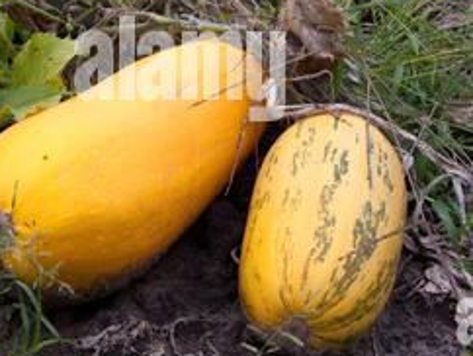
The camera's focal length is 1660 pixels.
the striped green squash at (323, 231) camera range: 1.48 m
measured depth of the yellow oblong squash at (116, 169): 1.53 m
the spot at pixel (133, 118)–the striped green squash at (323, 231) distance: 0.21 m
